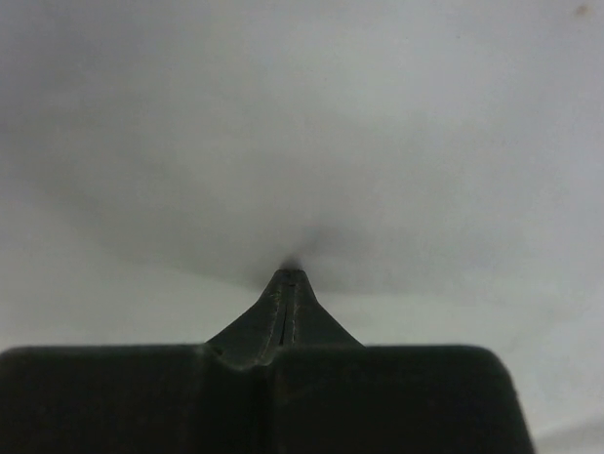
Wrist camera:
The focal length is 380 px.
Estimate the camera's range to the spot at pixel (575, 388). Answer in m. 0.183 metres.
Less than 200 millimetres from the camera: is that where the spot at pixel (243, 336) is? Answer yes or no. Yes.
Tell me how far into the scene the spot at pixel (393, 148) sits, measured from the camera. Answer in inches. 4.5 inches.
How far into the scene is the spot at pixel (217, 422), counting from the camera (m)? 0.039 metres.
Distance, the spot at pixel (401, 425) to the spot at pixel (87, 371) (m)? 0.027 metres.
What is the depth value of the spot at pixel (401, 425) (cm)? 2.9 centimetres.
